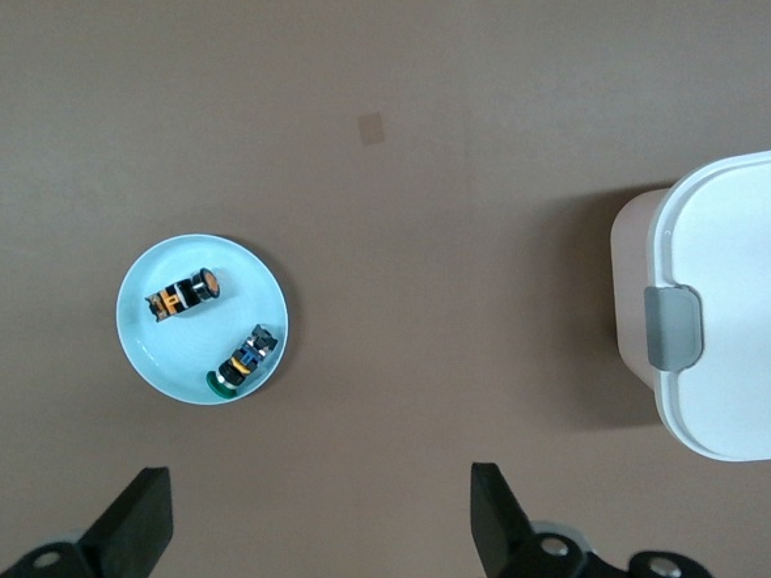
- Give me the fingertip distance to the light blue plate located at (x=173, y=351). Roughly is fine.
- roughly 44 centimeters
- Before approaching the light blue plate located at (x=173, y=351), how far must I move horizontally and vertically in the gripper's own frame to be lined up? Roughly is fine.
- left 19 centimeters, down 5 centimeters
